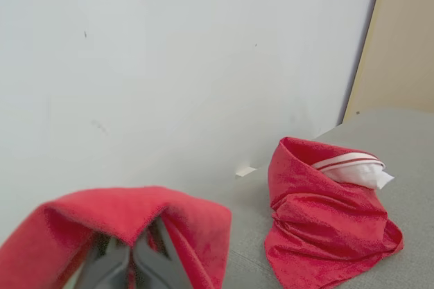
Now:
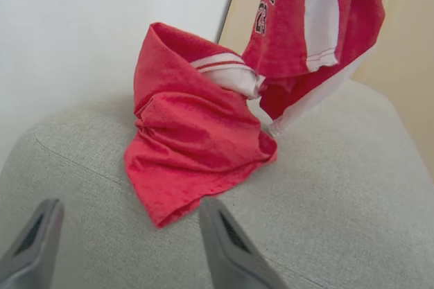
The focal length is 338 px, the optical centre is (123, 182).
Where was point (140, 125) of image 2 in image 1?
[276, 219]
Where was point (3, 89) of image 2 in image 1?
[156, 172]
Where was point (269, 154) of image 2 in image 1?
[395, 244]
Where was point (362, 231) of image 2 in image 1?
out of view
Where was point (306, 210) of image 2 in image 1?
out of view
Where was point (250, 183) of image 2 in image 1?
[376, 270]
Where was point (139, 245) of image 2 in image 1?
out of view
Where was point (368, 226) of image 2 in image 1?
out of view
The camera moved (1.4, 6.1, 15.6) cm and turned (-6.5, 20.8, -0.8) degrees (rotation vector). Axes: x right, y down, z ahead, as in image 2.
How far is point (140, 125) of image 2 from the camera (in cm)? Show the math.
Match in image 1: (276, 219)
Lens distortion: small
Corrected for the turn = (276, 219) rotated by (6.5, -20.8, 0.8) degrees = (143, 180)
Shift in y = 180 - 125 = 55 px
Pixels from centre = 180 - 182 = -2 px
Depth = (focal length * move down - pixels from centre * move ahead) / shift = (338 * 6.1 - (-2) * 15.6) / 55 = (2061.8 - (-31.2)) / 55 = 2093 / 55 = 38.1 cm
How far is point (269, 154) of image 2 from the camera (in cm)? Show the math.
Match in image 1: (395, 244)
Lens distortion: too large to triangulate
Depth by eye: about 37.6 cm
